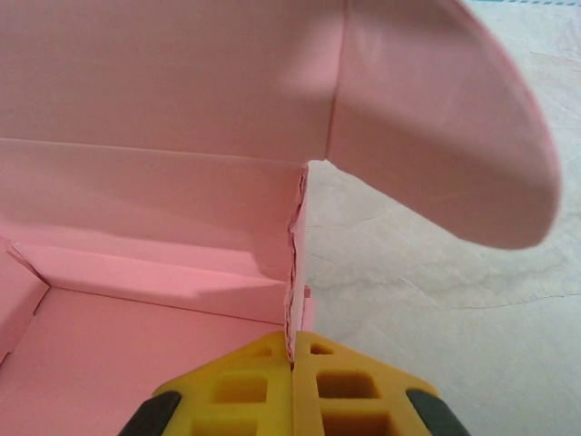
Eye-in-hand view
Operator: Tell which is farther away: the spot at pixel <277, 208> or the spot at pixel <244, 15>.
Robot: the spot at pixel <277, 208>
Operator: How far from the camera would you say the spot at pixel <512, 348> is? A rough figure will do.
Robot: 18 cm
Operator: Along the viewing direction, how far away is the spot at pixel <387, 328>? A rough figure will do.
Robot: 19 cm
